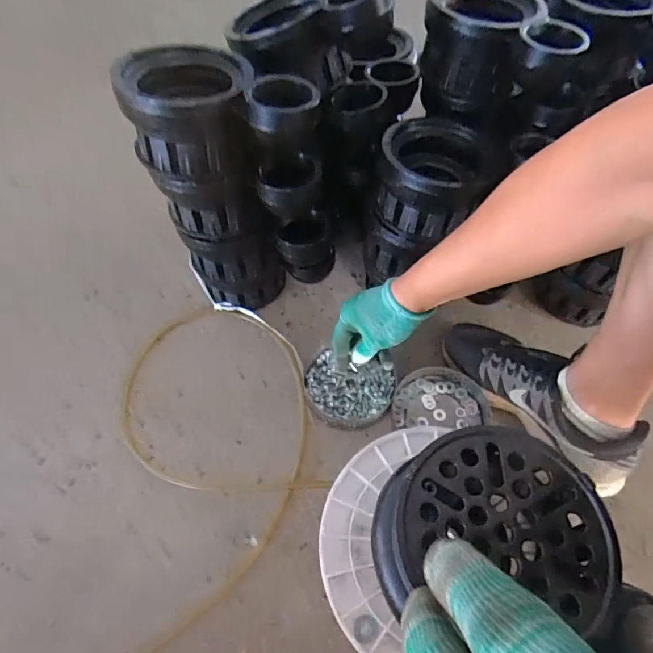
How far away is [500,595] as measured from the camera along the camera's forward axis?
127mm

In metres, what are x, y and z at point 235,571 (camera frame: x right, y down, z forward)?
(-0.109, 0.294, 0.537)

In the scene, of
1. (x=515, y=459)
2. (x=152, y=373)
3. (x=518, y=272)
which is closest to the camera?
(x=515, y=459)

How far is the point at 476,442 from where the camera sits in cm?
31.1

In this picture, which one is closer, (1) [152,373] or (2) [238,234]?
(2) [238,234]

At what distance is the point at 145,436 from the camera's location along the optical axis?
0.622 m

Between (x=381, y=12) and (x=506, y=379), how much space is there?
0.464 metres

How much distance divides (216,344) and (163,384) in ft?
0.319

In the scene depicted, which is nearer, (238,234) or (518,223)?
(518,223)

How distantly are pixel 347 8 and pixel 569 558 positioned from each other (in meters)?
0.522

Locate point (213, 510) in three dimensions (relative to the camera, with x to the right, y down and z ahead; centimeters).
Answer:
(-14.4, 23.5, 57.2)

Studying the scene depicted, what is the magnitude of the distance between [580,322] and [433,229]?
335mm

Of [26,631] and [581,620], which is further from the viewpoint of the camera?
[26,631]

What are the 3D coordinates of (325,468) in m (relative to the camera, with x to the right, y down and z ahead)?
(-0.001, 0.192, 0.603)

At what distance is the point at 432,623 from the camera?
0.489 feet

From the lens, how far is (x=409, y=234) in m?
0.570

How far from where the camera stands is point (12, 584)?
20.83 inches

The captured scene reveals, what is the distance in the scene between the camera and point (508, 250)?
387 mm

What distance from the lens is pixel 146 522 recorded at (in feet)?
1.846

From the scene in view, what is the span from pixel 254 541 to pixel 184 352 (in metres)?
0.296

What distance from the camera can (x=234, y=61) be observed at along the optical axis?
1.625 feet

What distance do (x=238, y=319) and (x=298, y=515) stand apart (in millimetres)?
315

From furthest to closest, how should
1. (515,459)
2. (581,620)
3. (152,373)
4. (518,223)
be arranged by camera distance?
(152,373) > (518,223) > (515,459) > (581,620)
